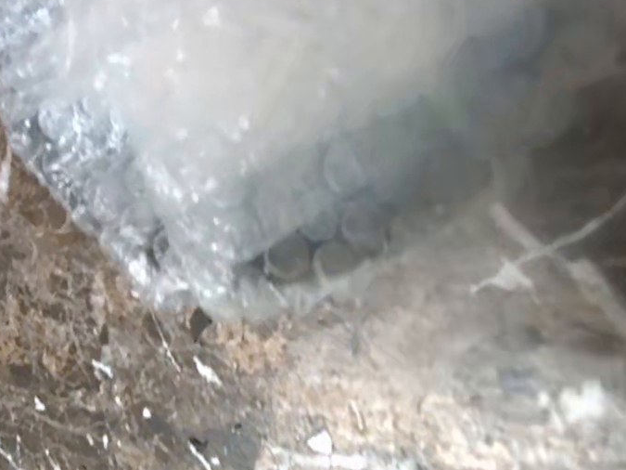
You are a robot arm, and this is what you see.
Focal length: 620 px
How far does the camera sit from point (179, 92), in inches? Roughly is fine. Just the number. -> 4
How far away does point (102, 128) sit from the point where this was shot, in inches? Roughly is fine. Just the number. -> 5
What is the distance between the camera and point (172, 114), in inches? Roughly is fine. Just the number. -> 5
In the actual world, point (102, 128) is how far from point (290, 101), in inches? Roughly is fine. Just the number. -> 2
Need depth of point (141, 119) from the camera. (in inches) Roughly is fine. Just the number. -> 5
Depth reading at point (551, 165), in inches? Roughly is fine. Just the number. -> 5
